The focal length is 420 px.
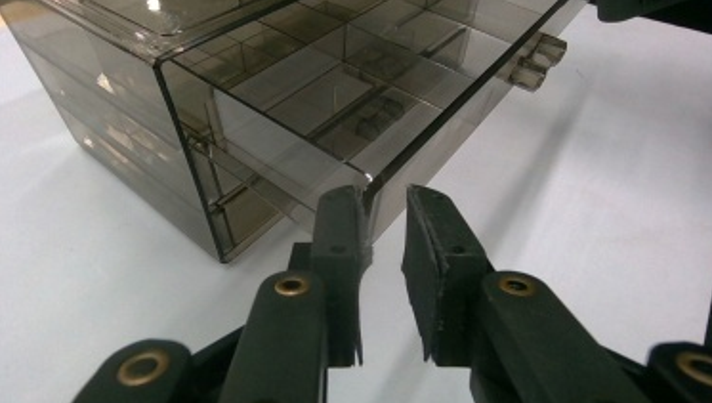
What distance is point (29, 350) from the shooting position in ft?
0.529

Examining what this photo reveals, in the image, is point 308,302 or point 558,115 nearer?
point 308,302

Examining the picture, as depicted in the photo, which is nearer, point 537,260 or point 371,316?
point 371,316

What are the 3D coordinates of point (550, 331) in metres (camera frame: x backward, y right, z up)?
(-0.060, 0.028, -0.019)

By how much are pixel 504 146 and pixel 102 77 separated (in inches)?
8.57

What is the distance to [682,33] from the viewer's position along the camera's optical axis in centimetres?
37.9

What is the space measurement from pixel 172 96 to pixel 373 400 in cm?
12.8

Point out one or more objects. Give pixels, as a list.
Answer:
- drawer (319, 88)

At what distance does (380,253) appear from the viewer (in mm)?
203

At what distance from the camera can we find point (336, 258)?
74 millimetres

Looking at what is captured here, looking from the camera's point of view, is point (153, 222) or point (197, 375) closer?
point (197, 375)

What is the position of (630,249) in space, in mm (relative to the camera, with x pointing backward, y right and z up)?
(-212, 138, -24)

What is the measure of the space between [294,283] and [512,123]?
9.58 inches

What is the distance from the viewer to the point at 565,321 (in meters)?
0.062

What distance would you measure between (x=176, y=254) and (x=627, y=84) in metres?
0.333

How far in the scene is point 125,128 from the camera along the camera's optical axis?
16.6cm

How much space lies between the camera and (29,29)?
0.555 feet

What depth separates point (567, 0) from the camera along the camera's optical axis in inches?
7.59
